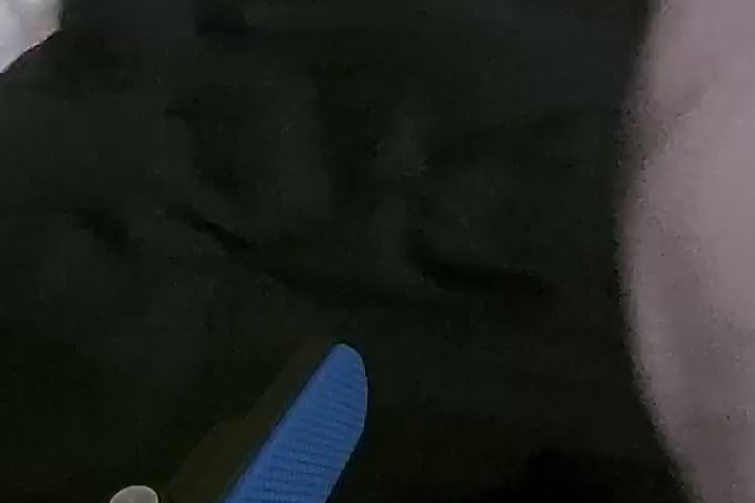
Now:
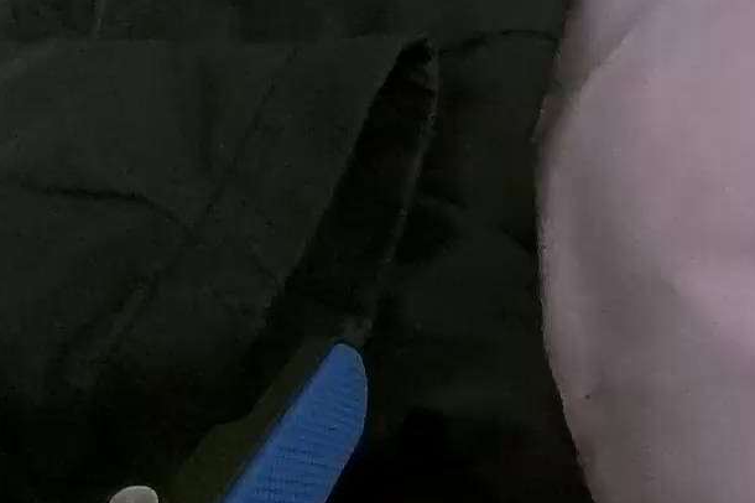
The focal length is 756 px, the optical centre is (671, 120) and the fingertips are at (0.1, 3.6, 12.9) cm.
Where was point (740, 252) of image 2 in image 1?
out of view
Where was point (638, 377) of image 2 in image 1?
[718, 407]
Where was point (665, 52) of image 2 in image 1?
[723, 121]
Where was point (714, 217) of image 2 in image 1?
out of view
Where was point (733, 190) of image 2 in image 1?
out of view
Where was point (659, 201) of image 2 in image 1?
[723, 250]
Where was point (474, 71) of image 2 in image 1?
[551, 141]
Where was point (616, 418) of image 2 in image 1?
[704, 443]
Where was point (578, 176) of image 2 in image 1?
[653, 233]
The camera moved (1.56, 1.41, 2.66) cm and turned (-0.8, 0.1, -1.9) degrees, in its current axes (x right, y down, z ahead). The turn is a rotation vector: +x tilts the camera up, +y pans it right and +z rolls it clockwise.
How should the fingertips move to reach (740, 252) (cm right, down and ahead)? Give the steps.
Match in image 1: out of view, so can't triangulate
Depth by eye ≈ 14.1 cm
Right of the camera = (x − centre x) × depth ÷ focal length = (740 − 671) × 14.1 ÷ 756 = 1.3 cm
Down from the camera = (y − centre y) × depth ÷ focal length = (252 − 120) × 14.1 ÷ 756 = 2.5 cm
Offset = (right, down, depth) − fingertips = (1.3, 2.5, 14.1) − (0.1, 3.6, 12.9) = (1.2, -1.1, 1.2) cm
Between the fingers? maybe
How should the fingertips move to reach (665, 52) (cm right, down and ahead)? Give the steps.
Match in image 1: (723, 121)
Lens distortion: small
Corrected for the turn = (723, 121) rotated by (0.8, -0.1, 1.9) degrees = (722, 112)
Disparity in y = 112 − 52 = 60 px
Pixels from centre = 112 − 120 = -8 px
Depth = (focal length × move down − pixels from centre × move ahead) ÷ disparity = (756 × 1.41 − (-8) × 2.66) ÷ 60 = (1065.96 − (-21.28)) ÷ 60 = 1087.24 ÷ 60 = 18.1 cm
Right of the camera = (x − centre x) × depth ÷ focal length = (665 − 671) × 18.1 ÷ 756 = -0.1 cm
Down from the camera = (y − centre y) × depth ÷ focal length = (52 − 120) × 18.1 ÷ 756 = -1.6 cm
Offset = (right, down, depth) − fingertips = (-0.1, -1.6, 18.1) − (0.1, 3.6, 12.9) = (-0.2, -5.2, 5.2) cm
Between the fingers? no
